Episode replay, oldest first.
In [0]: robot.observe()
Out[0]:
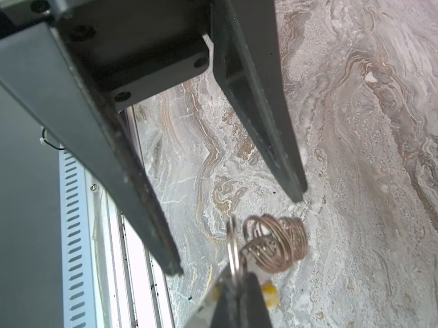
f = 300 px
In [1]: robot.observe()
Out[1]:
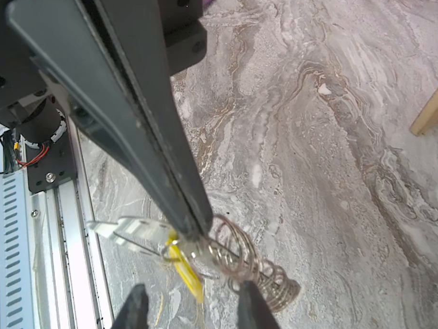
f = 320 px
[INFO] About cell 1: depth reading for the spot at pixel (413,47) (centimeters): 54.4
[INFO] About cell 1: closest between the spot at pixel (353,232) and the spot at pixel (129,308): spot at pixel (129,308)
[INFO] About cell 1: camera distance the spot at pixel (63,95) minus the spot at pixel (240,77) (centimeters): -42.3
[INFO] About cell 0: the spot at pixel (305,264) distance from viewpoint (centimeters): 38.1
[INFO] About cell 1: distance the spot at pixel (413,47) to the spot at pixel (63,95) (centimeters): 59.5
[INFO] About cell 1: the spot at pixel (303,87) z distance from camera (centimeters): 52.1
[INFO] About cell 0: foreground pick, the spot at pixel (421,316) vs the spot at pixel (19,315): spot at pixel (421,316)
